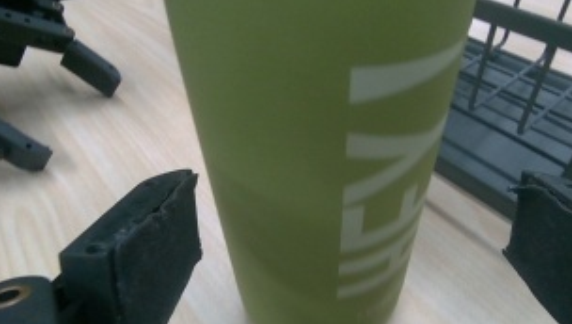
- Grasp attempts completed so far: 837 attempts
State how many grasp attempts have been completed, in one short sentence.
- 837 grasp attempts have been completed so far.
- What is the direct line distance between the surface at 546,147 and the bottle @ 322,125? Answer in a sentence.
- The actual distance between the surface at 546,147 and the bottle @ 322,125 is close to 19 centimeters.
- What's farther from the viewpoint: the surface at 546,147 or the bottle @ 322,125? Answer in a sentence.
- Given the surface at 546,147 and the bottle @ 322,125, the farther one from the lens is the surface at 546,147.
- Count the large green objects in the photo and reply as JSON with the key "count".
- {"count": 1}
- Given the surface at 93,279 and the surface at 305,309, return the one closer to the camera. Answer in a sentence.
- Between the surface at 93,279 and the surface at 305,309, the one that comes first in depth is the surface at 93,279.
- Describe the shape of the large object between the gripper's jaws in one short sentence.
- It is roughly cylindrical, narrowing toward the bottom.
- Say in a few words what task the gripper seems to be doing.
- Grasping a green bottle
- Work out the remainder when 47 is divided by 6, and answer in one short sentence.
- The remainder when 47 is divided by 6 is 5.
